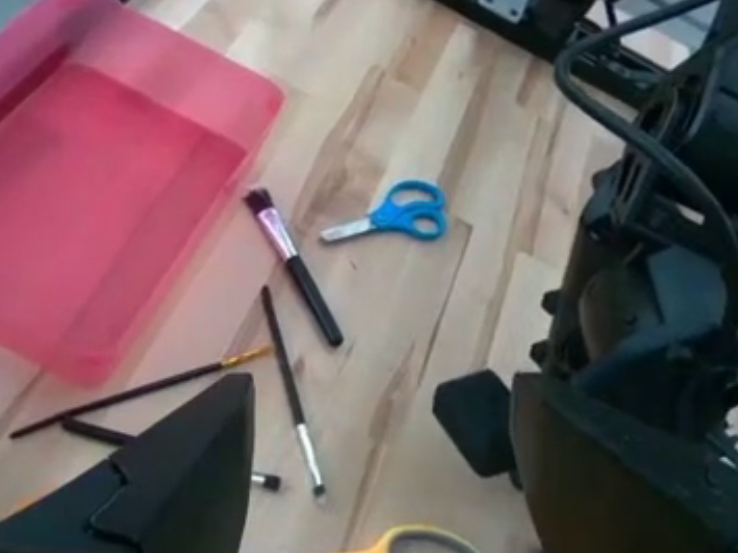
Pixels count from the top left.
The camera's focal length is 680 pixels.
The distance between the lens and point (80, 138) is 49.1 centimeters.
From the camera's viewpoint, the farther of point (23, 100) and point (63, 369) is point (23, 100).
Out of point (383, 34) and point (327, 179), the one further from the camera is point (383, 34).
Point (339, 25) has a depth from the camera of 66.7 centimeters.
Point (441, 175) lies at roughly 60.6 centimeters from the camera.
